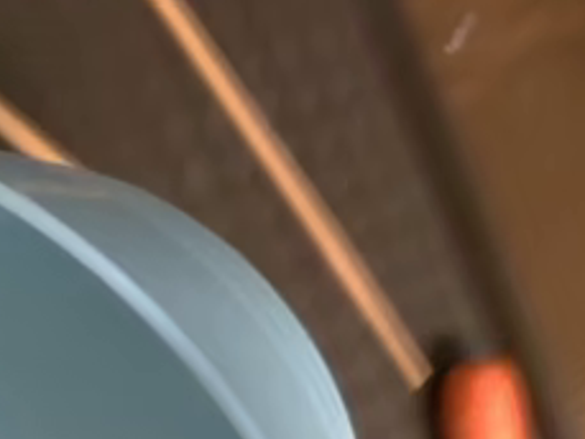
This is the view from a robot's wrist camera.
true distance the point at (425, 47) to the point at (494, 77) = 0.034 m
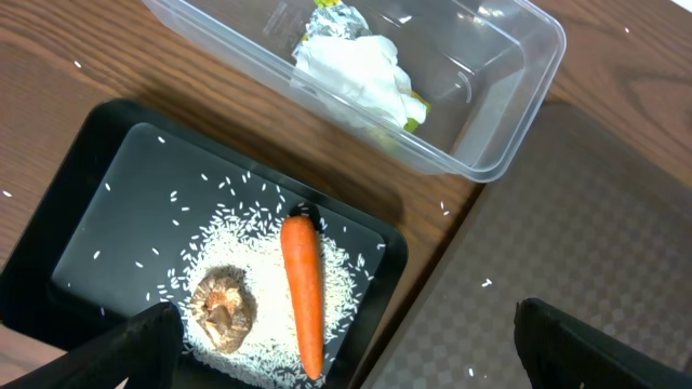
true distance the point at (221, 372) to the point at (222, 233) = 0.120 m
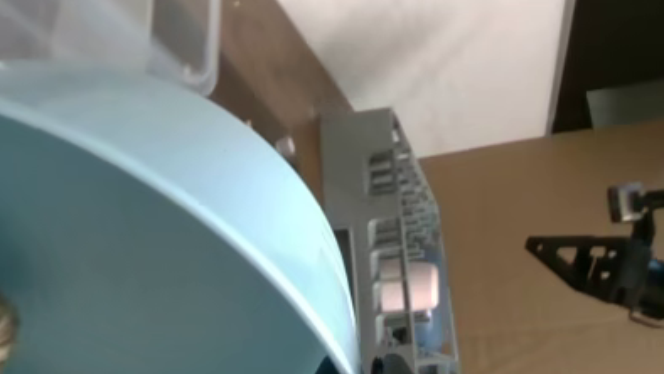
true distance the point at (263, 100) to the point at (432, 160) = 0.747 m
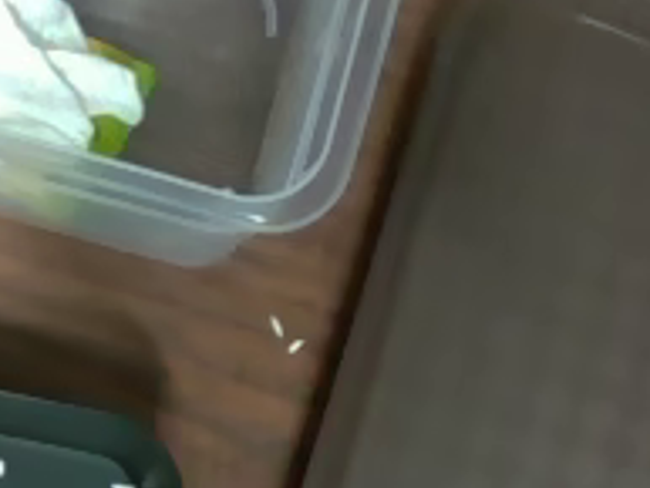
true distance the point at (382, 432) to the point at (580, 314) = 0.079 m
